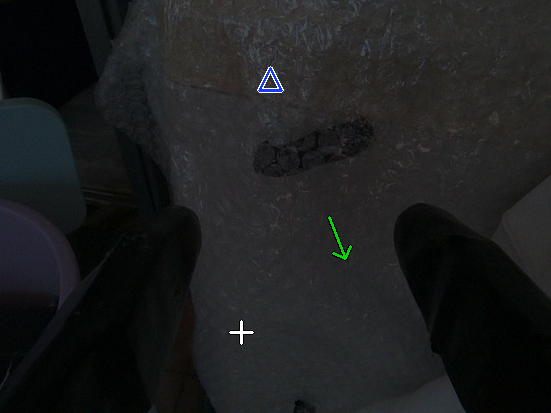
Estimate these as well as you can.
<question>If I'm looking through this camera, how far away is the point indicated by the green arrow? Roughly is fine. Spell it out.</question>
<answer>Nineteen centimetres.</answer>
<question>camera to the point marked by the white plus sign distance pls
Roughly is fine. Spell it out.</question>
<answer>Twenty-seven centimetres.</answer>
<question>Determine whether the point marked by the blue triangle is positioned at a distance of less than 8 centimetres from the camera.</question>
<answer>No.</answer>
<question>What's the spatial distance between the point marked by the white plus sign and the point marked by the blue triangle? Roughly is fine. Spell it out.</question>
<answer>Nineteen centimetres.</answer>
